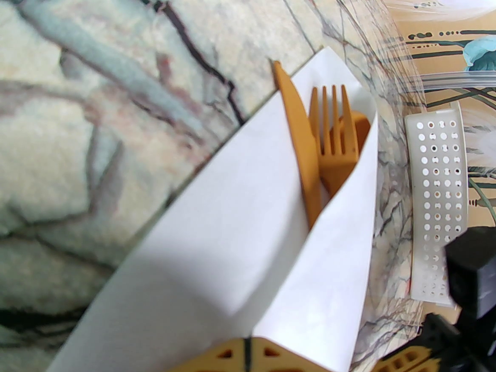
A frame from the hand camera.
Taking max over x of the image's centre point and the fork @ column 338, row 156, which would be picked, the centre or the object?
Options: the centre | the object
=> the object
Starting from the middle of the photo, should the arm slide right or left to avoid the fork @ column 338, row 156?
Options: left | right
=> left
